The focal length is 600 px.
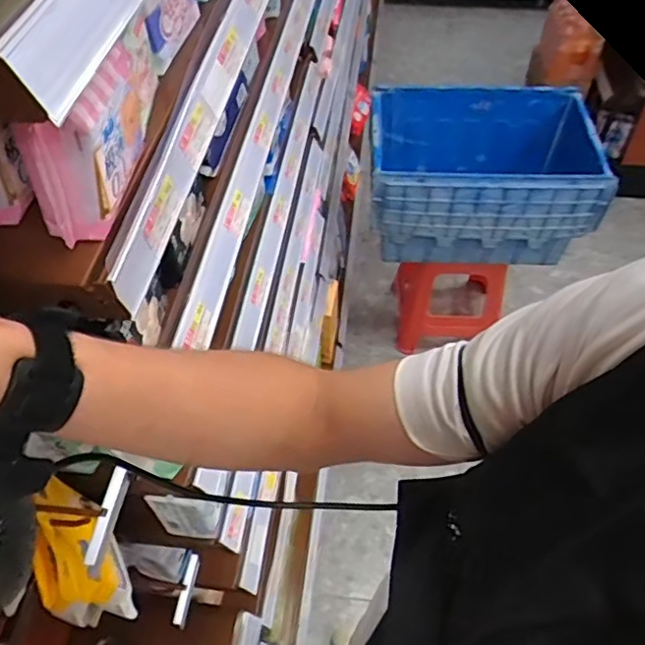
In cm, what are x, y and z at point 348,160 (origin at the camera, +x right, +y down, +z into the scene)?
(9.8, -60.7, 226.0)

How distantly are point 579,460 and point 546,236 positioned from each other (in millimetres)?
1421

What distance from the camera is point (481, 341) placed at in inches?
14.58

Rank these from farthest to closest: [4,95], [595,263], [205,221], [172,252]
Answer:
[595,263], [205,221], [172,252], [4,95]

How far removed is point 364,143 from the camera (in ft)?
8.134

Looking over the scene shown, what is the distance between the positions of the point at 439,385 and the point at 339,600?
1431 millimetres

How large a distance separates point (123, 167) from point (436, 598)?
34.7 cm

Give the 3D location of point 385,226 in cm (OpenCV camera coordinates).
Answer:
(17.1, -25.8, 162.0)

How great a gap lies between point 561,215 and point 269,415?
4.443 ft

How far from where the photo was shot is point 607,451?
0.278 meters

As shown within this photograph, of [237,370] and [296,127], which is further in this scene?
[296,127]

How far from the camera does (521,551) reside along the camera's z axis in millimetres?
295

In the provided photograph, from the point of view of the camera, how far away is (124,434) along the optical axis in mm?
323

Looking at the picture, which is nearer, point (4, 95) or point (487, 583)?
point (4, 95)

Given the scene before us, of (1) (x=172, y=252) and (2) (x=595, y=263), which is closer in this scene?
(1) (x=172, y=252)

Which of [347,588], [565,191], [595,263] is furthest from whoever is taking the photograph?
[595,263]

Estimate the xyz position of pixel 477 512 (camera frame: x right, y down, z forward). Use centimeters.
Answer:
(8.9, 11.0, 34.8)

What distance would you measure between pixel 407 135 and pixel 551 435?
1.652 m

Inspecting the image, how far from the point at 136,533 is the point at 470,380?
582mm

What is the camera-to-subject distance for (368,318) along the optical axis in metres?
2.209

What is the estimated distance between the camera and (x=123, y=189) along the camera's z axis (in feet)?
1.349

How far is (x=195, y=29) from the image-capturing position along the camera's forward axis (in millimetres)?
584

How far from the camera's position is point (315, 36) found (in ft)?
3.945
